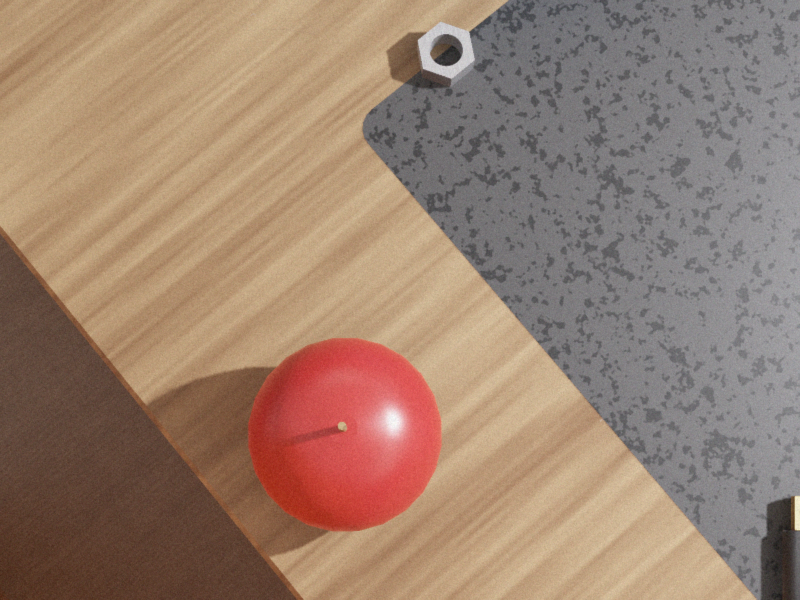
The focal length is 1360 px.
For this image, is the nut located at (x=453, y=39) less than 40 cm away from the camera? (Y/N)

N.

For this image, is the surface at (x=770, y=338) less than 28 cm away from the camera? (Y/N)

N.

For this image, is the surface at (x=767, y=396) less than 40 cm away from the camera? (Y/N)

N.

For this image, is the surface at (x=157, y=347) less than 40 cm away from the camera? (Y/N)

N.

